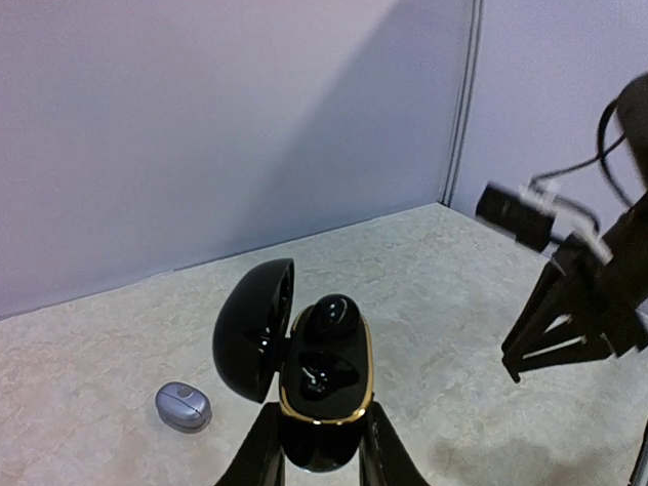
Please report the distance between the lens and the point at (145, 100).
Options: 441 millimetres | 278 millimetres

441 millimetres

What's the range from the camera to the point at (527, 311)?
Options: 214 millimetres | 124 millimetres

214 millimetres

What's the distance from my viewpoint to the point at (487, 71)?
Options: 1292 millimetres | 797 millimetres

797 millimetres

Using depth, how far is the point at (527, 311) from the point at (145, 100)?
Options: 216 millimetres | 533 millimetres | 137 millimetres | 339 millimetres

533 millimetres

Distance from the point at (487, 71) to the point at (516, 256)?
Options: 261 millimetres | 502 millimetres | 965 millimetres

502 millimetres

Checking: how far is the point at (196, 147) from my camera right now?
Options: 896 millimetres | 307 millimetres | 524 millimetres | 1530 millimetres

524 millimetres

ok so the point at (516, 256) and the point at (297, 391), which one is further away from the camera in this shot
Options: the point at (297, 391) | the point at (516, 256)

the point at (516, 256)

